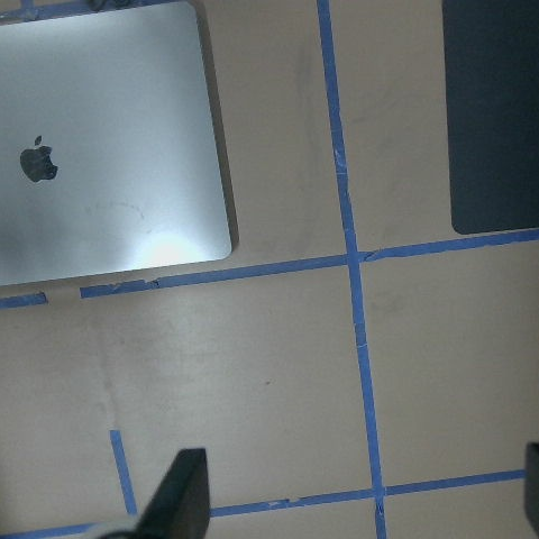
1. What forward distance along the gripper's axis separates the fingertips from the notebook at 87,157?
Approximately 29.8 centimeters
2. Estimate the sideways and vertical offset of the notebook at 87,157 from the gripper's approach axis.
21.8 centimeters to the left / 12.4 centimeters up
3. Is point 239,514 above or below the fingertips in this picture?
Below
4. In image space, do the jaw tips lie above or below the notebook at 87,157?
Below
